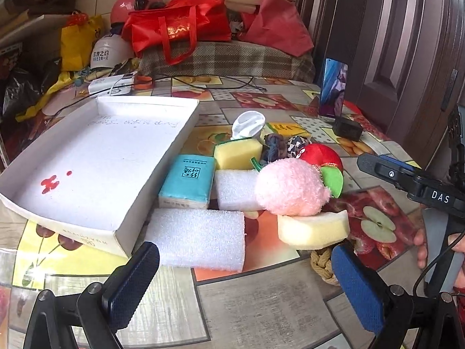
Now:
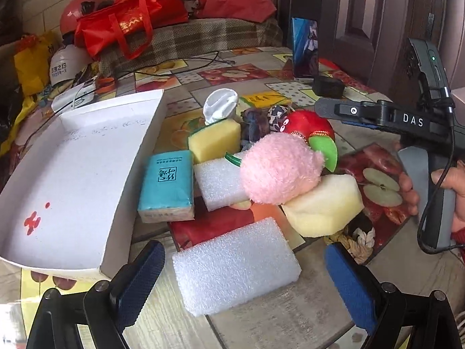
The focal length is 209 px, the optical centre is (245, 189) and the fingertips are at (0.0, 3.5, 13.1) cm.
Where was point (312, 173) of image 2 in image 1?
[314, 201]
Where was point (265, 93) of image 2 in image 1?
[289, 123]
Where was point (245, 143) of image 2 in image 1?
[264, 162]
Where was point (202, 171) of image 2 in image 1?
[222, 177]
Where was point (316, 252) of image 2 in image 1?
[308, 267]
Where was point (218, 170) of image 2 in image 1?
[236, 179]
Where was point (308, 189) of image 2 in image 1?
[306, 214]
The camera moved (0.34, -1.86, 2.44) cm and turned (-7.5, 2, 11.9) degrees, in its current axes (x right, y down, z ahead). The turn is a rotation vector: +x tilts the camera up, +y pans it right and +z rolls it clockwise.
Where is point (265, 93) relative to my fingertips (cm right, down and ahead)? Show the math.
In image 1: (289, 123)
Lens distortion: small
Corrected for the turn = (289, 123) rotated by (7.5, -2, -11.9) degrees = (266, 85)
Parallax in y = 85 - 93 = -8 px, too small to triangulate
Depth by eye ≈ 31.5 cm
Right of the camera ≈ 3.3 cm
Down from the camera ≈ -15.7 cm
Offset = (right, down, depth) - fingertips = (3.3, -15.7, 31.5) - (0.0, 3.5, 13.1) = (3.3, -19.2, 18.4) cm
Between the fingers? no
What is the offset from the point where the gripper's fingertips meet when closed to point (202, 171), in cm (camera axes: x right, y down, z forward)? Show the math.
In image 1: (222, 177)
Lens distortion: small
Corrected for the turn = (222, 177) rotated by (7.5, -2, -11.9) degrees = (209, 155)
Parallax in y = 155 - 171 = -16 px
Pixels from centre = 155 - 189 = -34 px
Depth = (focal length · move down - pixels from centre · move ahead) / parallax = (209 · (-1.86) - (-34) · 2.44) / (-16) = (-388.74 - (-82.96)) / (-16) = -305.78 / (-16) = 19.1 cm
Right of the camera = (x - centre x) · depth / focal length = (202 - 245) · 19.1 / 209 = -3.9 cm
Down from the camera = (y - centre y) · depth / focal length = (171 - 189) · 19.1 / 209 = -1.6 cm
Offset = (right, down, depth) - fingertips = (-3.9, -1.6, 19.1) - (0.0, 3.5, 13.1) = (-3.9, -5.1, 6.0) cm
Between the fingers? no
